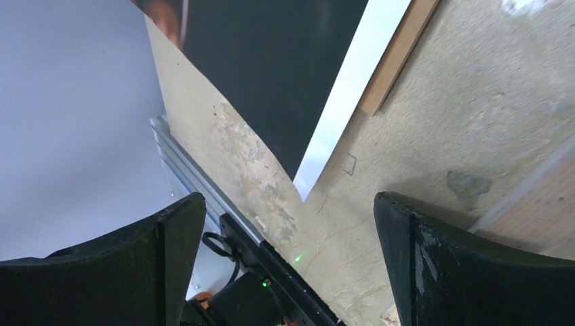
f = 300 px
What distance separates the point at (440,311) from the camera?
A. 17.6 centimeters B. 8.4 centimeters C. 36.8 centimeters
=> B. 8.4 centimeters
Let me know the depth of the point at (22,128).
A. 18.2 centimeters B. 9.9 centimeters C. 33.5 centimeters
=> C. 33.5 centimeters
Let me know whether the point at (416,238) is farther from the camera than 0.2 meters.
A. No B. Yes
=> A. No
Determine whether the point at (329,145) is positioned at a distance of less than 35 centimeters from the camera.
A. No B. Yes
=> B. Yes
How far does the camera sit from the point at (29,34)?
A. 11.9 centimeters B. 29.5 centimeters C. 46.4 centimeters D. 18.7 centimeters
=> B. 29.5 centimeters
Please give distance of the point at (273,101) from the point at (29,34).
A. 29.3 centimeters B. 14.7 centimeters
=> A. 29.3 centimeters
